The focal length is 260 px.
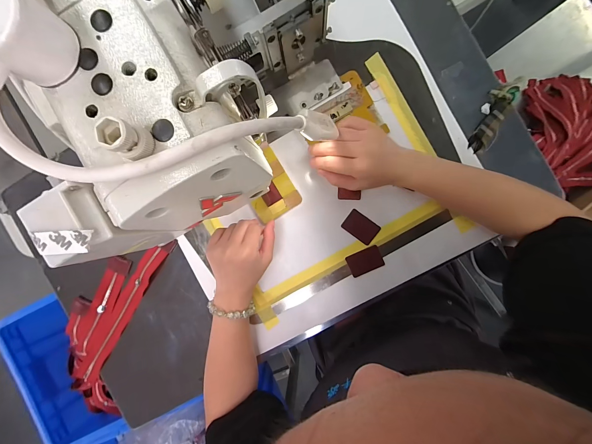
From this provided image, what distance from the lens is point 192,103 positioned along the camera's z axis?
6.01 inches

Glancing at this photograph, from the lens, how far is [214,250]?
334 millimetres

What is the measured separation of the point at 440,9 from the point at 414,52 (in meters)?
0.077

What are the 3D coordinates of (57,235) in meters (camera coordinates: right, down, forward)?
(-0.153, 0.009, 0.166)

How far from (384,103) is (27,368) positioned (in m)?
1.037

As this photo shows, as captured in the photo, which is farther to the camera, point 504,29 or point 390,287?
point 504,29

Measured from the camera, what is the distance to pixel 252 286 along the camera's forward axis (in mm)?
356

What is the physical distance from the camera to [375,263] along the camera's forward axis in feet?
1.304

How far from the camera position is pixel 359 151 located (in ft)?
0.983

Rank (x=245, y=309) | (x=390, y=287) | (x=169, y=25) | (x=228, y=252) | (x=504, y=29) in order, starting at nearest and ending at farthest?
(x=169, y=25)
(x=228, y=252)
(x=245, y=309)
(x=390, y=287)
(x=504, y=29)

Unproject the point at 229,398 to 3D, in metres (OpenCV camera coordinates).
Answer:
(-0.092, 0.246, 0.361)

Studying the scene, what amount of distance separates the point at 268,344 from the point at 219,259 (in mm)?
184

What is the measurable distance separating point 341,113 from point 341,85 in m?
0.041

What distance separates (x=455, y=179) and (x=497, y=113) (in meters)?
0.128

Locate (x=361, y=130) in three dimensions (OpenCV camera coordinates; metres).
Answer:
(0.079, -0.110, 0.310)

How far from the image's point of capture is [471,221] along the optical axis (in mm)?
370

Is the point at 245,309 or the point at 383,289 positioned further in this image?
the point at 383,289

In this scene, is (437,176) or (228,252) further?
(437,176)

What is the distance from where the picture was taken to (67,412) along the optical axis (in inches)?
27.39

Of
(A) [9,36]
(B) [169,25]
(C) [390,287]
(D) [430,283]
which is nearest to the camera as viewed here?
(A) [9,36]

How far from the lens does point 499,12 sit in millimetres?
1205

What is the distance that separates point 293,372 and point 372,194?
1.043m

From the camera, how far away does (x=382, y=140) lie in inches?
12.30
